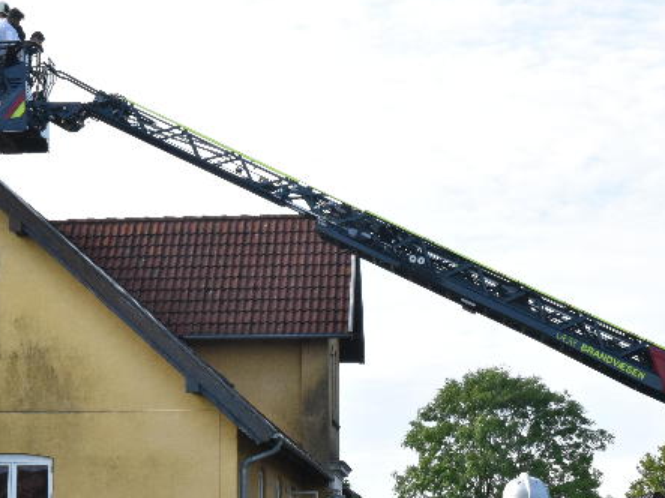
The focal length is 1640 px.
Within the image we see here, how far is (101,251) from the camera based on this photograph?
2740 centimetres

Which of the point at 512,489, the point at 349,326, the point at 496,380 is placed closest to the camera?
the point at 512,489

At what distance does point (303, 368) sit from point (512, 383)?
4946 centimetres

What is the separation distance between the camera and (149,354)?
20.0 metres

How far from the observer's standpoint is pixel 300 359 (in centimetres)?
2584

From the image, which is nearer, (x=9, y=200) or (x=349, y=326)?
(x=9, y=200)

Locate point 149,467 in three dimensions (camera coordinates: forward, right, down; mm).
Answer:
(19756, -2214, 2642)

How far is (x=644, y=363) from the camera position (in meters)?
19.7

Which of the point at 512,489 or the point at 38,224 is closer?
the point at 512,489

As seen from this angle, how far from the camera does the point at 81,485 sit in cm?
1969

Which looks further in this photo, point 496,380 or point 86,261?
point 496,380

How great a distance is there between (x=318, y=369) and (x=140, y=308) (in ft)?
22.1

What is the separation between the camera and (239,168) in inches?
869

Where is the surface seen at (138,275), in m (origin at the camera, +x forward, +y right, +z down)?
(26.80, -3.17, 0.43)

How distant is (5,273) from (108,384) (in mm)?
1928

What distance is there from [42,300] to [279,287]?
6522 millimetres

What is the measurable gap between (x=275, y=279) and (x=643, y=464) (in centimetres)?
4412

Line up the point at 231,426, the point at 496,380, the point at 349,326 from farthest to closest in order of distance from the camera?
the point at 496,380 > the point at 349,326 > the point at 231,426

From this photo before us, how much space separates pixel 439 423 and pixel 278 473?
171 feet

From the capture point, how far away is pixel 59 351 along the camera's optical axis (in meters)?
20.1

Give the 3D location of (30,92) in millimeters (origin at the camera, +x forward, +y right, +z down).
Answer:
(22919, -4234, -2203)

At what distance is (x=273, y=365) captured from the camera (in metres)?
25.9

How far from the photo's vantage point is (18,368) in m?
20.1
